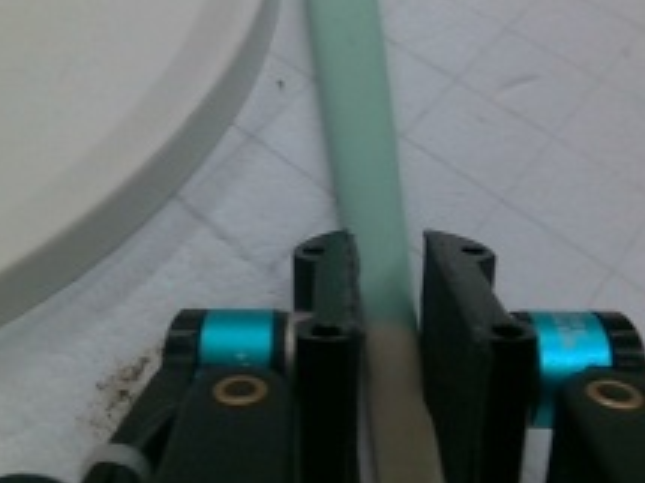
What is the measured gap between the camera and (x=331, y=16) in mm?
145

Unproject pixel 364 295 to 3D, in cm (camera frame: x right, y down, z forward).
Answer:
(0.6, 0.8, 9.9)

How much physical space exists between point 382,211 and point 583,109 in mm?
53

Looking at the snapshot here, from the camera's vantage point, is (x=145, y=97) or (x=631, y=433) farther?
(x=145, y=97)

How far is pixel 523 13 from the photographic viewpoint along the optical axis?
150 mm

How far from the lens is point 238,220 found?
0.408 feet

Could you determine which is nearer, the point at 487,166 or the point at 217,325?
the point at 217,325

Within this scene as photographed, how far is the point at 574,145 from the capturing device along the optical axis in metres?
0.132

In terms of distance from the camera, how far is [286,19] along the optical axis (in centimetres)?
15.0

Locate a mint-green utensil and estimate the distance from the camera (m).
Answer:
(364, 151), 0.128 m

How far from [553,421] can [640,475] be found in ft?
0.048

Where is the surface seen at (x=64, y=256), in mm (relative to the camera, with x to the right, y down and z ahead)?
(-45, 3, 114)

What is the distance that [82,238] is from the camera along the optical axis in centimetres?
11.5

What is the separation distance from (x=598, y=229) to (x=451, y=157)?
0.031 m

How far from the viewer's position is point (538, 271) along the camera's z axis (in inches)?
4.65

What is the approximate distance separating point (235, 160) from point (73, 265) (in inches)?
1.46

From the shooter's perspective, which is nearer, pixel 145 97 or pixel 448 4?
pixel 145 97

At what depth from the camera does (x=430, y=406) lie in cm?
9.0
